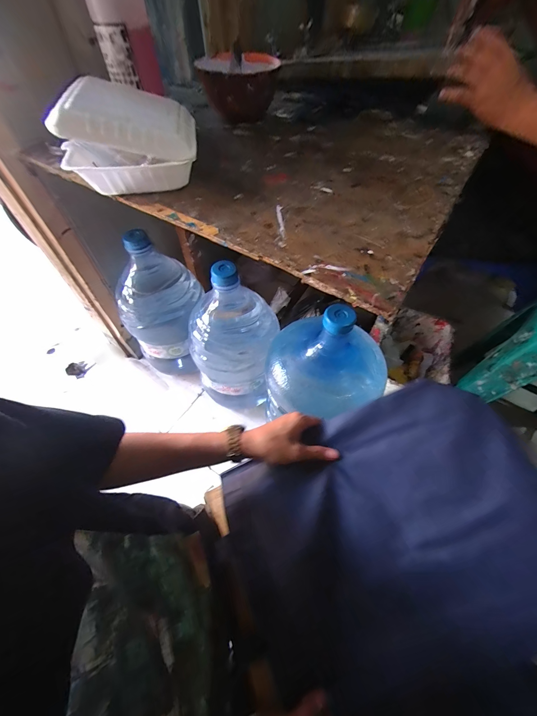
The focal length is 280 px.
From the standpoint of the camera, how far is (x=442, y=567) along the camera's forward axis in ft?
1.106

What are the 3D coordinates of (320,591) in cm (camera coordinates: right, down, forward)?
(6.9, 30.9, 37.6)

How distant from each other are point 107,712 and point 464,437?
43.2 cm

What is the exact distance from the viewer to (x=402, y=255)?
366 millimetres

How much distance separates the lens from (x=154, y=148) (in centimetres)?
39.8

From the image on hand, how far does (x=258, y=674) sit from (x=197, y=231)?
58.0 centimetres

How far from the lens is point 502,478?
341 mm

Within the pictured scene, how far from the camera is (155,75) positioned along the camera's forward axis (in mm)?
526

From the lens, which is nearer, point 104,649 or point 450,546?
point 104,649

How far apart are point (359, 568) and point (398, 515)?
0.086 metres

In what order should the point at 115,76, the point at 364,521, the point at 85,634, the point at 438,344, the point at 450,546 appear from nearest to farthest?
the point at 85,634, the point at 450,546, the point at 364,521, the point at 115,76, the point at 438,344

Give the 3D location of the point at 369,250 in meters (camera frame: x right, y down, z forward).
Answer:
(0.131, -0.140, 0.371)

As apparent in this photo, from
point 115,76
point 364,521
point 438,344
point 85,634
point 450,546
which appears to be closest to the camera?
point 85,634

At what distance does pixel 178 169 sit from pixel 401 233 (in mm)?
331

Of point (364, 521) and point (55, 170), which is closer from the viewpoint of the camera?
point (364, 521)

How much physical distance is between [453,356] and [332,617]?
0.896 m

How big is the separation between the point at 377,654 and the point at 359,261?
468mm

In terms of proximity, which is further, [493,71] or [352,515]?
[493,71]

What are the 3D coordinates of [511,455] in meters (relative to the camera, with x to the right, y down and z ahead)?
(0.297, 0.120, 0.348)

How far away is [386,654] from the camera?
32.8cm

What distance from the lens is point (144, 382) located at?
3.318 feet

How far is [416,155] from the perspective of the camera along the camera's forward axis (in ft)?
1.731

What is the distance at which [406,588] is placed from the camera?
0.345m
